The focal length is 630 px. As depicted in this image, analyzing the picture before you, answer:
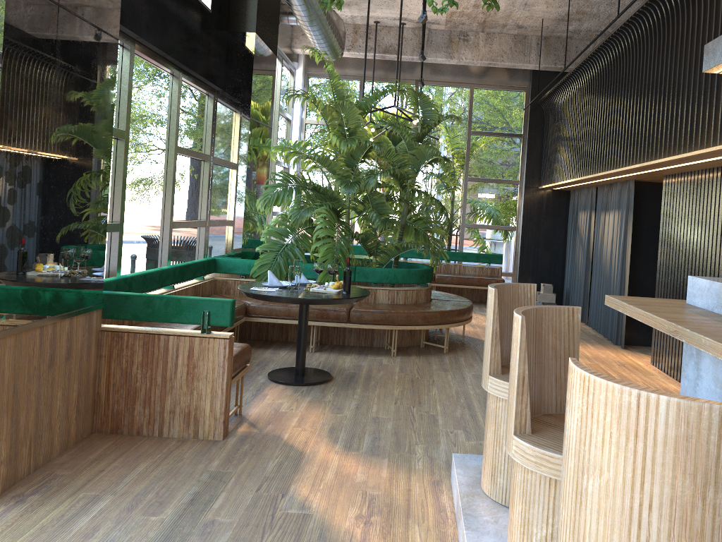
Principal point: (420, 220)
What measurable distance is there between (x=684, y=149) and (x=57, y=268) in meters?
4.47

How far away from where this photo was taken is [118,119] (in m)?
4.73

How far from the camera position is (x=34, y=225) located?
10.1ft

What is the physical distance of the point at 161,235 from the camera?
18.6 feet

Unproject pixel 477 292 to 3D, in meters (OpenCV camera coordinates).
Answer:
(0.99, 1.24, 10.85)

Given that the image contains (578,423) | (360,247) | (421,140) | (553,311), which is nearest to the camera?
(578,423)

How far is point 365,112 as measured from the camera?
779 centimetres

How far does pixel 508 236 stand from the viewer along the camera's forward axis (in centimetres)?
1103

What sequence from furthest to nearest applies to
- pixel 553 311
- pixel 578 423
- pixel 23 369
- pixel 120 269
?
pixel 120 269
pixel 23 369
pixel 553 311
pixel 578 423

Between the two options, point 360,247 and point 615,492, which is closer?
point 615,492

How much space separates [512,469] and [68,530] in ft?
6.32

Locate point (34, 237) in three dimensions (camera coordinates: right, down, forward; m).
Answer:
(-1.89, 0.08, 3.07)

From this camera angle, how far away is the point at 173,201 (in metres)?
5.76

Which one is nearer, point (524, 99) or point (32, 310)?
point (32, 310)

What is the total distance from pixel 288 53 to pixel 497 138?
3.81 metres

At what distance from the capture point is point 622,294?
7.67 meters

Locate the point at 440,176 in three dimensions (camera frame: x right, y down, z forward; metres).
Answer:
(0.34, -0.79, 11.01)

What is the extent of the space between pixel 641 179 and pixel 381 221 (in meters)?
3.17

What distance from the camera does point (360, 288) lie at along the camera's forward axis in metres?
5.52

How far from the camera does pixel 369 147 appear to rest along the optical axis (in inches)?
276

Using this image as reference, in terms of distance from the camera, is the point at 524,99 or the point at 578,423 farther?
the point at 524,99

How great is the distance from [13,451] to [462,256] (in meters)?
8.29

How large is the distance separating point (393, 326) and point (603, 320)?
3.41 meters
